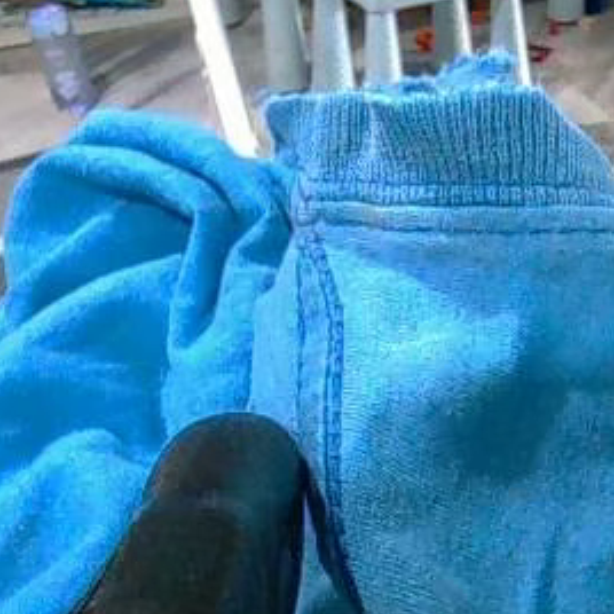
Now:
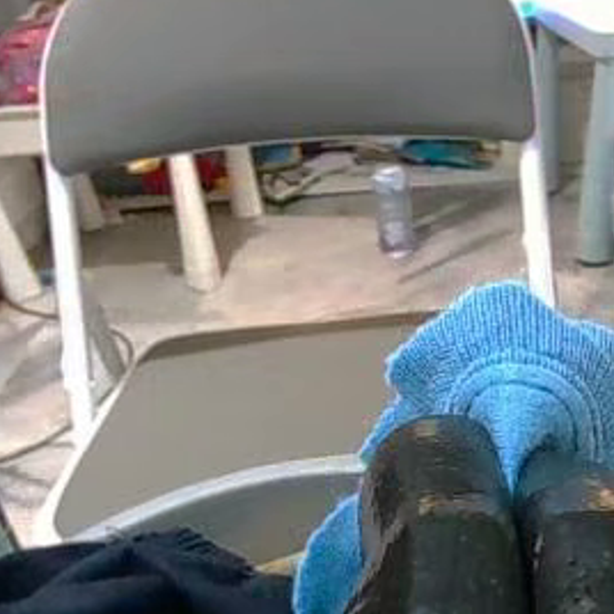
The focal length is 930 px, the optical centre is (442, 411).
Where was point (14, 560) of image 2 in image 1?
out of view
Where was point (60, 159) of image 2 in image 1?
out of view
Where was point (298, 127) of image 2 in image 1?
out of view
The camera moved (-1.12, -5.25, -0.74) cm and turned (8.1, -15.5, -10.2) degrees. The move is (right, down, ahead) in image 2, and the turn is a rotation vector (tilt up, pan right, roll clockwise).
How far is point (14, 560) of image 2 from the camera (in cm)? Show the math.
Same point in image 1: out of view, so can't triangulate
Depth by eye ≈ 27.1 cm
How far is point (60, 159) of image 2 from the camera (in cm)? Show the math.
Same point in image 1: out of view, so can't triangulate
Depth by eye ≈ 77.5 cm
